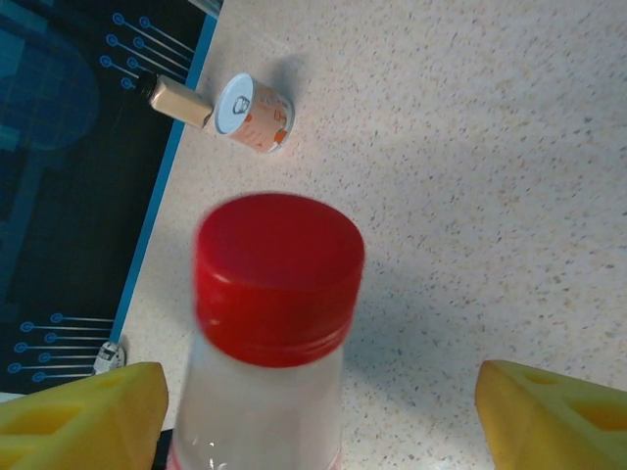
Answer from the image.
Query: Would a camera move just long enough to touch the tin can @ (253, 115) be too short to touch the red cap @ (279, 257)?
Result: No
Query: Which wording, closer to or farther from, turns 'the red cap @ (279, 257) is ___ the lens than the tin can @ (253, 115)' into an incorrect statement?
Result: Farther from
